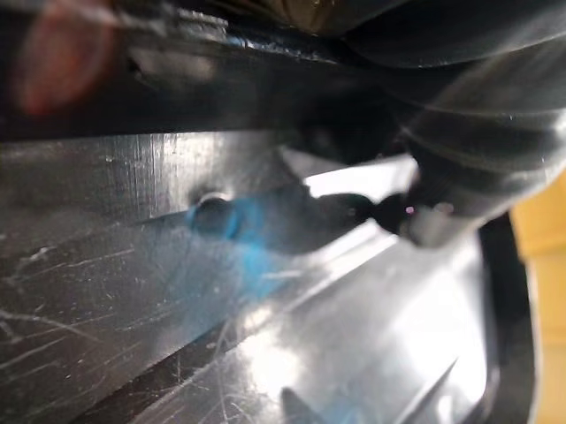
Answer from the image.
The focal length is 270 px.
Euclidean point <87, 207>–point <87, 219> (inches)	0.1
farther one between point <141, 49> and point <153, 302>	point <153, 302>
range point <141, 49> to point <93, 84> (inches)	0.4
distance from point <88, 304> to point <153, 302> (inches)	0.5
